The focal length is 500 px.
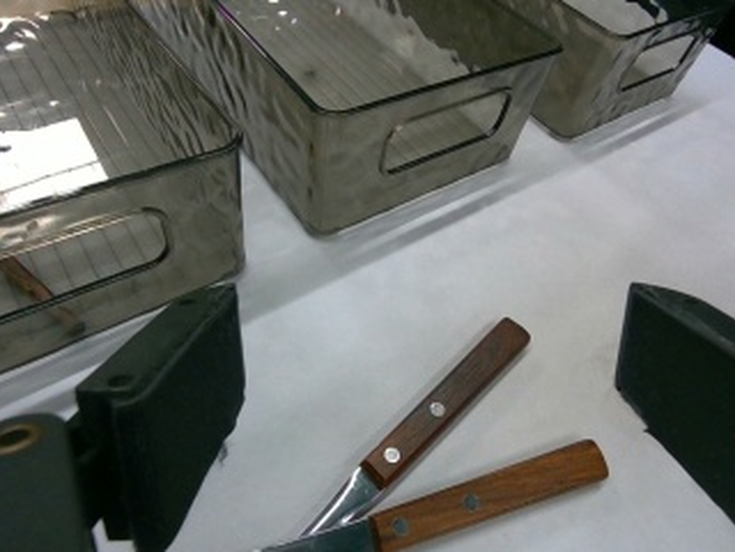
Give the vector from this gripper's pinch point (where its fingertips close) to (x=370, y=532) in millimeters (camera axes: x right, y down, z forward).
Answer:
(-14, 80, 57)

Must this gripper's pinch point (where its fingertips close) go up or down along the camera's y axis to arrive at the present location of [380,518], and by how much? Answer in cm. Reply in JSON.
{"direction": "down", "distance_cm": 7.6}

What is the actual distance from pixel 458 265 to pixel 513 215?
0.056 meters

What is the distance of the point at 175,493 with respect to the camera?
0.072 metres

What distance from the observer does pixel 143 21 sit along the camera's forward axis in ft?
0.736

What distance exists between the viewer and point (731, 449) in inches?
2.70

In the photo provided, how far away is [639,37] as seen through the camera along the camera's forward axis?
0.288 meters

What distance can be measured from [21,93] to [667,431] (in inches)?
13.70

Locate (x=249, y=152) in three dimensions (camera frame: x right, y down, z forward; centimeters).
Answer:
(-6.6, -6.9, 28.1)

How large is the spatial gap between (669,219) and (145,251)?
0.988ft

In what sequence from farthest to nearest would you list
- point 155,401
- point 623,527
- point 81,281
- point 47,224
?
1. point 81,281
2. point 623,527
3. point 47,224
4. point 155,401

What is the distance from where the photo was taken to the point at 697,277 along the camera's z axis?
0.276 meters

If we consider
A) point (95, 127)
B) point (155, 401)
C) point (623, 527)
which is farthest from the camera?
point (95, 127)

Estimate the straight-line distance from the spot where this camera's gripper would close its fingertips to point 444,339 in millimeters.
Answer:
122

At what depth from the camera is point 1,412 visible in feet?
0.615

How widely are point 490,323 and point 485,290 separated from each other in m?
0.019

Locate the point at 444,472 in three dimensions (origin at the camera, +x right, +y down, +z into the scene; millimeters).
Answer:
(30, 77, 194)

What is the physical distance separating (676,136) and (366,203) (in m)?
0.266

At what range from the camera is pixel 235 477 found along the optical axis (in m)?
0.184

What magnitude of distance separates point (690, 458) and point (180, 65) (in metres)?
0.213

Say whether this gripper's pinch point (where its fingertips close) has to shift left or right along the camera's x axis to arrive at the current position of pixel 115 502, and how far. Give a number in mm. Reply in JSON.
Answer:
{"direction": "left", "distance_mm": 49}

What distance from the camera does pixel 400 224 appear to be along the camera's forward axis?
0.271 m

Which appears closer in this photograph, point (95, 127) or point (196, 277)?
point (196, 277)

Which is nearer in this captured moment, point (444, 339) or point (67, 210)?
point (67, 210)

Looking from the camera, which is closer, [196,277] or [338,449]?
[338,449]

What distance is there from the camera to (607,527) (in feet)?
0.615

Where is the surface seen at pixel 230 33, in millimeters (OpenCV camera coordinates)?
(-64, -115, 238)
